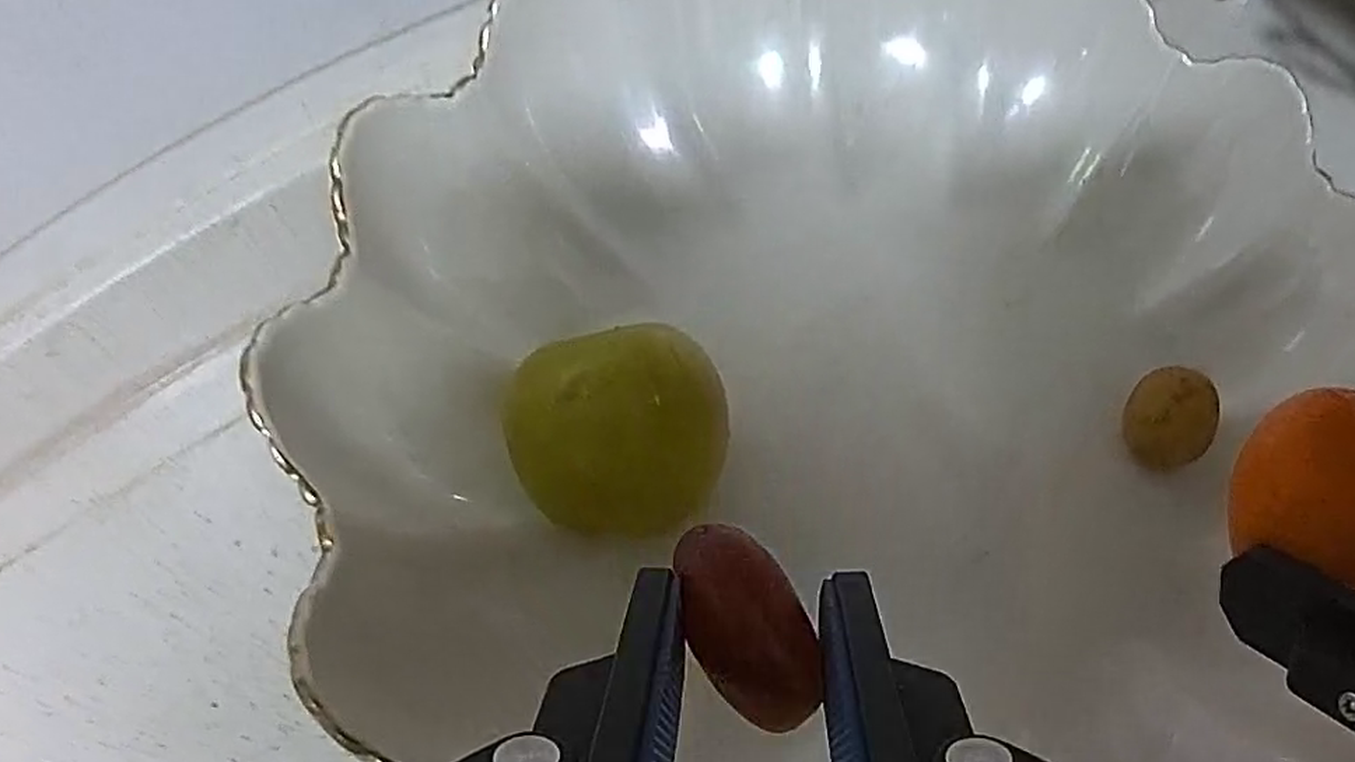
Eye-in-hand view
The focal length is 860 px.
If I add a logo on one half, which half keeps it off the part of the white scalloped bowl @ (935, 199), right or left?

left

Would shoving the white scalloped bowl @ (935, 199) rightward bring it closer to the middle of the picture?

no

